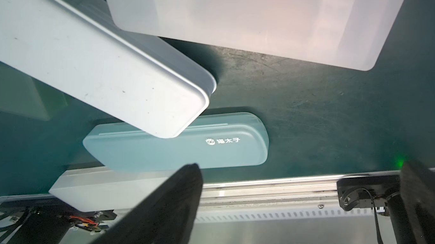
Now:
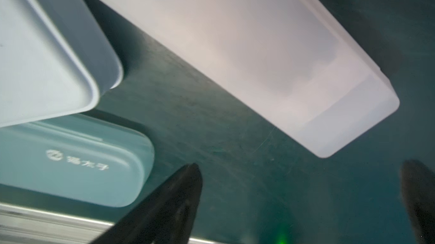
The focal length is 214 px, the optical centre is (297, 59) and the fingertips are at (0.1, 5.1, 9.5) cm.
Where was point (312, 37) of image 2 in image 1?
out of view
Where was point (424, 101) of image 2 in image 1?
out of view
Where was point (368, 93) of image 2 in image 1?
out of view
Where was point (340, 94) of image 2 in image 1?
[349, 11]
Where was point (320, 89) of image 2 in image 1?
[330, 15]
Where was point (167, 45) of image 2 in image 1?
[225, 45]
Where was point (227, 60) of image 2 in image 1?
[258, 34]
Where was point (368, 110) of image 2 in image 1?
[382, 10]
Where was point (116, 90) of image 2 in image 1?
[217, 91]
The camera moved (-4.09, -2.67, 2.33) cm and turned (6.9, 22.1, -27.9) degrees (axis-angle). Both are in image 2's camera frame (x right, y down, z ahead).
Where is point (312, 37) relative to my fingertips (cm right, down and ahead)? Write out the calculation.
In image 1: out of view, so can't triangulate
Depth ≈ 11.5 cm
Right of the camera = (x − centre x) × depth / focal length = (312 − 297) × 11.5 / 214 = 0.8 cm
Down from the camera = (y − centre y) × depth / focal length = (37 − 59) × 11.5 / 214 = -1.2 cm
From the fingertips = (right, down, depth) − fingertips = (0.8, -1.2, 11.5) − (0.1, 5.1, 9.5) = (0.7, -6.3, 2.0) cm
Between the fingers? no
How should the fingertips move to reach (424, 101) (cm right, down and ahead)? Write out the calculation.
In image 1: out of view, so can't triangulate
Depth ≈ 16.3 cm
Right of the camera ≈ 9.7 cm
Down from the camera ≈ 3.0 cm
From the fingertips = (right, down, depth) − fingertips = (9.7, 3.0, 16.3) − (0.1, 5.1, 9.5) = (9.6, -2.1, 6.8) cm
Between the fingers? no
